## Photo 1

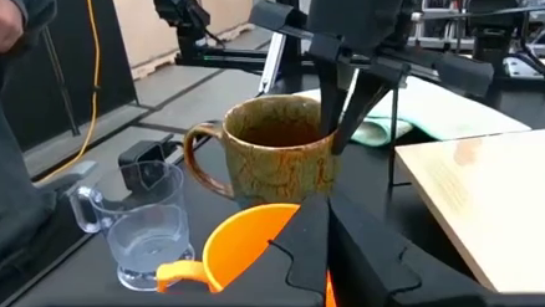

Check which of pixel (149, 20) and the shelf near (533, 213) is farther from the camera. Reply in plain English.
Pixel (149, 20), I'd say.
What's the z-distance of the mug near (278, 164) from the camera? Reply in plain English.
Somewhere near 312 millimetres.
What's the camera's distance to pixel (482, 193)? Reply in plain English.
Depth: 340 millimetres.
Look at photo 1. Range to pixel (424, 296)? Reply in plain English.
It's 55 millimetres away.
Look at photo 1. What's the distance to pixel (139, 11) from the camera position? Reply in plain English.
3690 millimetres or so.
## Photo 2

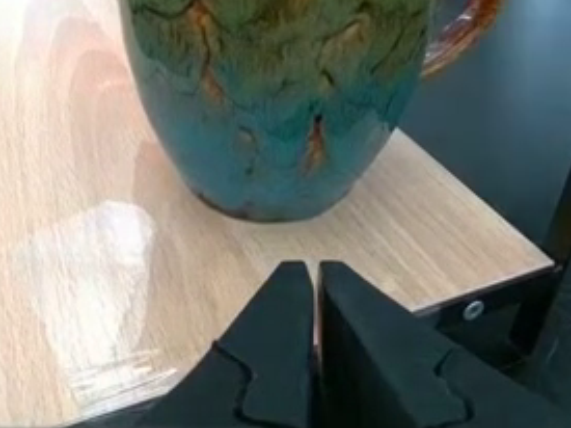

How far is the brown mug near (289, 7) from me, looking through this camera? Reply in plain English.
The depth is 168 millimetres.
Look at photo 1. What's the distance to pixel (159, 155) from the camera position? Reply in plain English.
Depth: 481 millimetres.
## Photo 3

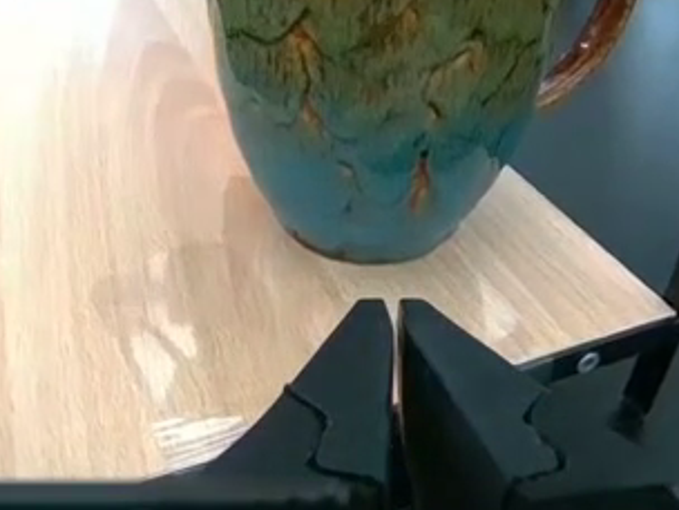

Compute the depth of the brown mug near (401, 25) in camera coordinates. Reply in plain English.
Around 167 millimetres.
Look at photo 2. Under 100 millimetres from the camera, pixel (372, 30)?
no
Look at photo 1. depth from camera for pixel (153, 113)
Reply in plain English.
Close to 3308 millimetres.
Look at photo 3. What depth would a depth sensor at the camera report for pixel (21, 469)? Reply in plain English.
Around 175 millimetres.
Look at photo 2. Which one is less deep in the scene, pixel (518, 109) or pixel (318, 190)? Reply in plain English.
That would be pixel (318, 190).
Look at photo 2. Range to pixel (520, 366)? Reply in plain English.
Maybe 259 millimetres.
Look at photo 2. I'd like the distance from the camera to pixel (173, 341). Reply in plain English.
Maybe 193 millimetres.
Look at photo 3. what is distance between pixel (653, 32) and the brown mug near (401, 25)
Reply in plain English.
I'd say 467 millimetres.
